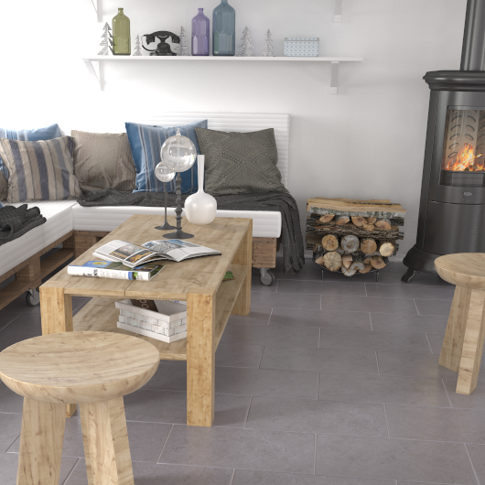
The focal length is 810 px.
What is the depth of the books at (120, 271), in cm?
298.3
